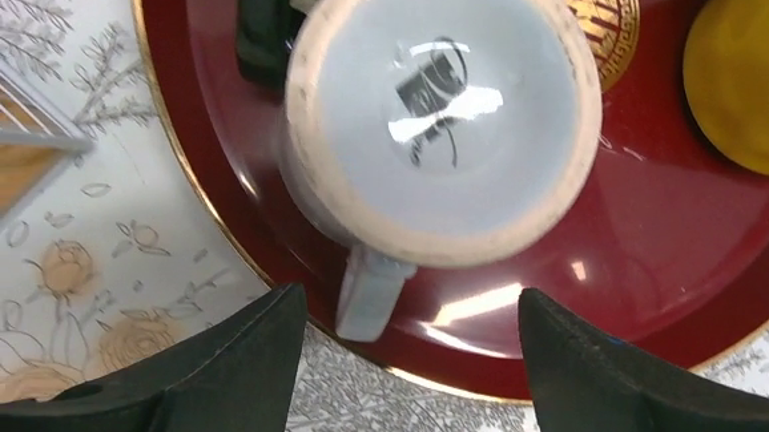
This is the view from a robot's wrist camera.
How far are you from the handle located at 374,279? Measure from the fingertips. [cm] Number only. 1.5
gripper to the red tray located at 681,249: go left or go right? right
Give the along-axis distance from the fingertip plane to the yellow cup. [cm] Number only. 7.4
Where is the yellow cup left-right relative to the gripper fingers, and how far? [cm] Number only. Positive means left. -11.8
How far apart are the fingertips and the mug located at 442,116? [cm] Number only. 5.7
How far does the arm still need to advance before the fingertips are even with the red tray? [cm] Number only. 5.8
